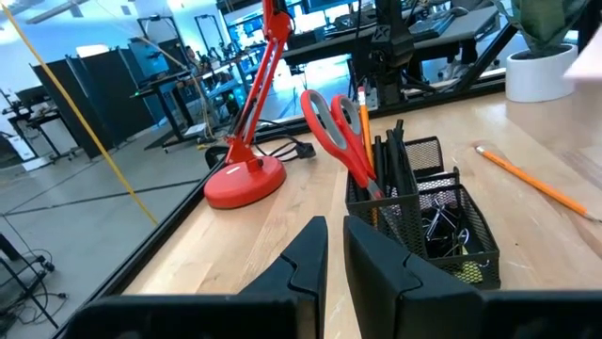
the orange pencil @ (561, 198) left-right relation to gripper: Right.
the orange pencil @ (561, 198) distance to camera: 29.9 centimeters.
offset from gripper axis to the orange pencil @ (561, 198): Right by 24.5 centimeters, then down by 7.0 centimeters.
